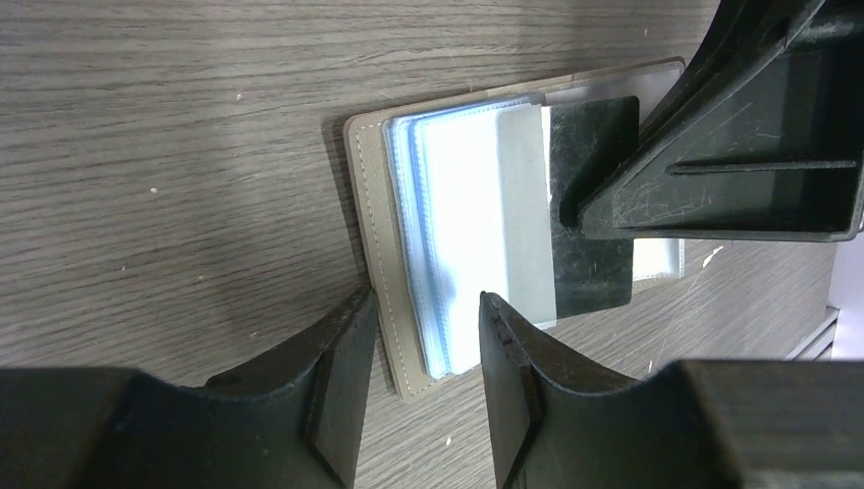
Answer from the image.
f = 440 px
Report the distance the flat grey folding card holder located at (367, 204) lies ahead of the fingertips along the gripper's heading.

18 mm

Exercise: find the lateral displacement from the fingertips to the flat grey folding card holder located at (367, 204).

left: 18 mm

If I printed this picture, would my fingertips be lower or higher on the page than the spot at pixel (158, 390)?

higher

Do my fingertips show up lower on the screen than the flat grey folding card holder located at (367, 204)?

yes

